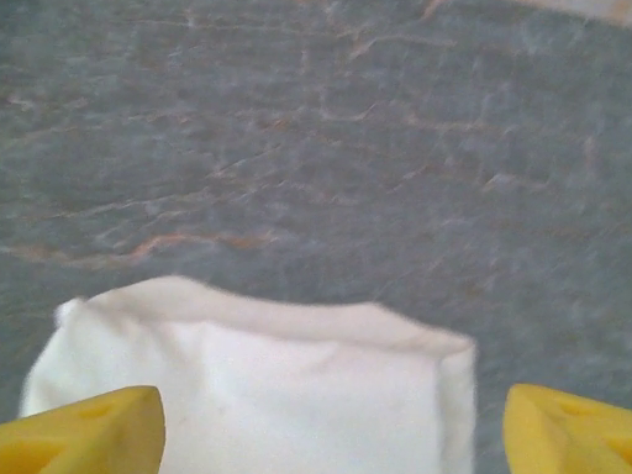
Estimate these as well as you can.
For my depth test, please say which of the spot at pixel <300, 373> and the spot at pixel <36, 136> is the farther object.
The spot at pixel <36, 136>.
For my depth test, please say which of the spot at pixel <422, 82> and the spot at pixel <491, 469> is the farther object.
The spot at pixel <422, 82>.
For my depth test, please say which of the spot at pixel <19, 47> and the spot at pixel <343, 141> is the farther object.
The spot at pixel <19, 47>.
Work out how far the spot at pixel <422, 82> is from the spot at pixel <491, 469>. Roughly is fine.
24cm.
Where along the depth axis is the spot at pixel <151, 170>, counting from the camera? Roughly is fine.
32cm.
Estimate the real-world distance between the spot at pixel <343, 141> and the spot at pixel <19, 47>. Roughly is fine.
28cm.
